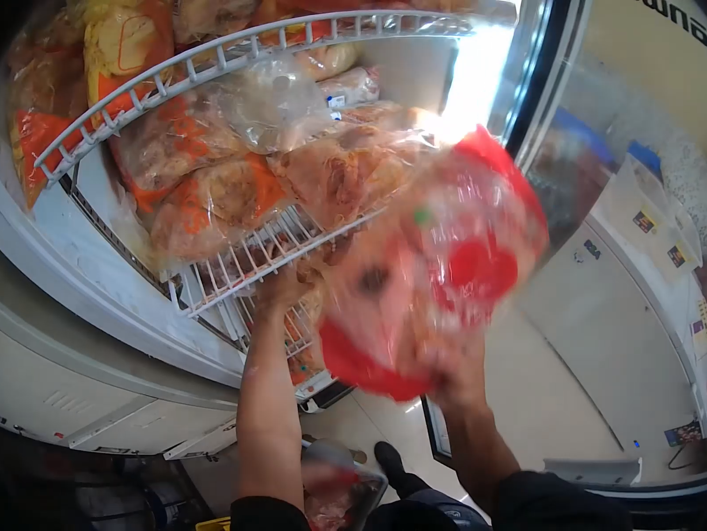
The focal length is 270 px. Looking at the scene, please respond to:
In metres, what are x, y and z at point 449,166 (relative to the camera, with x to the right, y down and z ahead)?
(0.079, -0.082, 0.206)

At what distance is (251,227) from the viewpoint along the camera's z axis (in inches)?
12.68

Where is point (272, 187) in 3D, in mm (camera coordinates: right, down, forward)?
(-105, -99, 331)

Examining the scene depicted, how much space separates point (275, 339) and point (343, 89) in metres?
0.415

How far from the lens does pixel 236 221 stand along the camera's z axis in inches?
12.56

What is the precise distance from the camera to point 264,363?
0.322 metres

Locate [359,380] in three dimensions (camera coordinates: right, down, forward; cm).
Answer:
(0.4, 7.9, 17.6)

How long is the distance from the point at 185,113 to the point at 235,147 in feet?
0.273

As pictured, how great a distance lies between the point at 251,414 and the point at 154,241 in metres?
0.243

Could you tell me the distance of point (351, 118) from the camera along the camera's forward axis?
368mm

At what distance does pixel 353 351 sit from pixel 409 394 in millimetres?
68

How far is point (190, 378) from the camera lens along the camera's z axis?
36.6 cm

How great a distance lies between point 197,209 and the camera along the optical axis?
29.5 centimetres

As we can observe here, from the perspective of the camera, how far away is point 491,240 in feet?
0.616

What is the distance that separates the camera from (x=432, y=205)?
7.72 inches

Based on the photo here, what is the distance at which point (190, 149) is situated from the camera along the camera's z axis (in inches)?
10.43

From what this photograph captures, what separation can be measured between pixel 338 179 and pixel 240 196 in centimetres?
13.0
